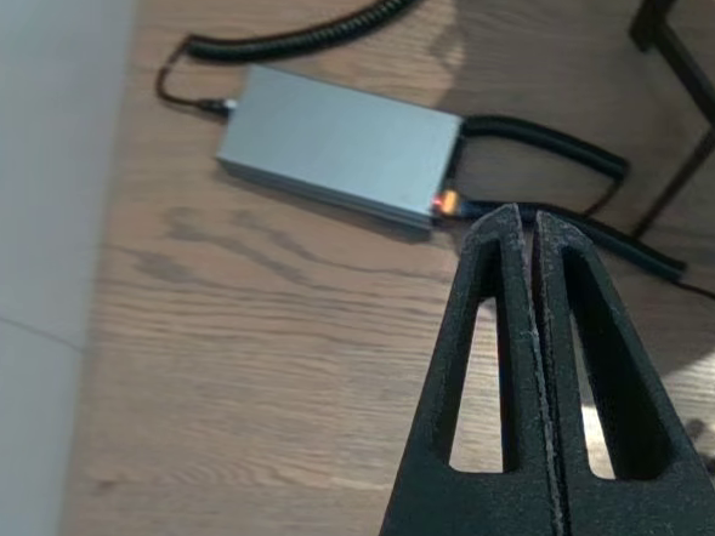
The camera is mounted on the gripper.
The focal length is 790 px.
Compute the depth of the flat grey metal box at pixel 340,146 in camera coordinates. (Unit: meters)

That's 0.728 meters.

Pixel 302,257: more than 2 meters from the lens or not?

No.

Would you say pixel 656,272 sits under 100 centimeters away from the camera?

Yes.

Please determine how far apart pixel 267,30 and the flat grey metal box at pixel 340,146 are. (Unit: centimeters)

That's roughly 20.6 centimeters.

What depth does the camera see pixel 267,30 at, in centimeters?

Close to 85.5 centimeters.

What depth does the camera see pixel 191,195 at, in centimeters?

About 81.5 centimeters.

